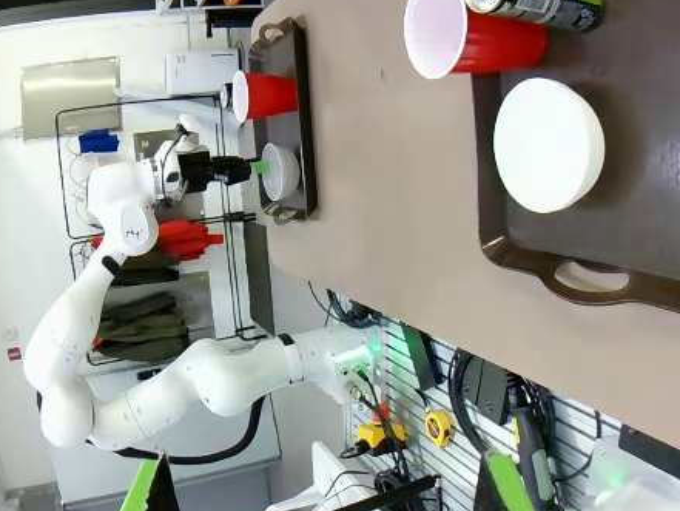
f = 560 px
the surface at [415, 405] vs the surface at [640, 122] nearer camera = surface at [640, 122]
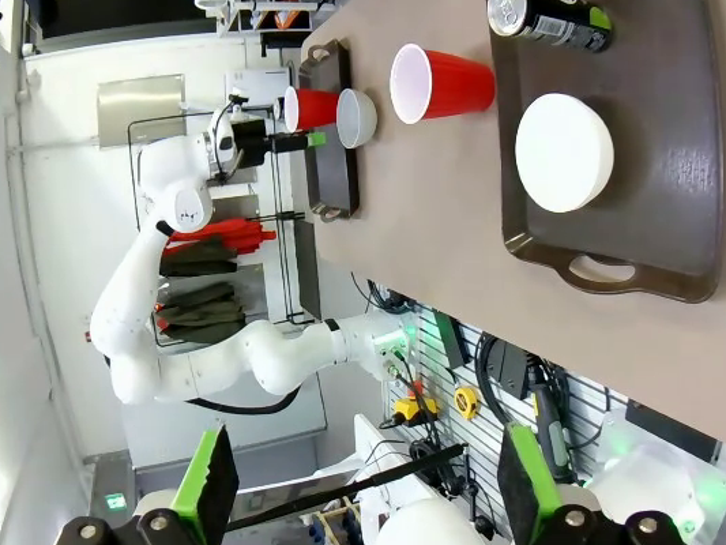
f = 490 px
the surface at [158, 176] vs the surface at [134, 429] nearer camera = surface at [158, 176]
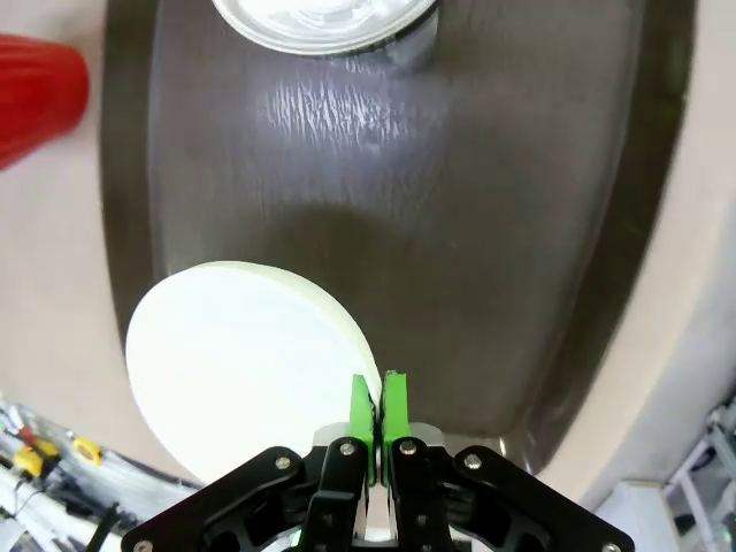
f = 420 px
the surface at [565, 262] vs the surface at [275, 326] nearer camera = surface at [275, 326]
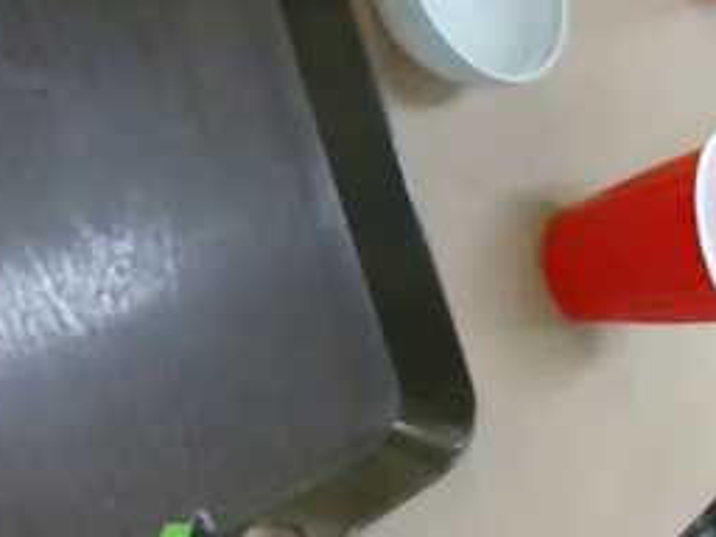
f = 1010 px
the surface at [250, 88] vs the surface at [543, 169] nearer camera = surface at [250, 88]
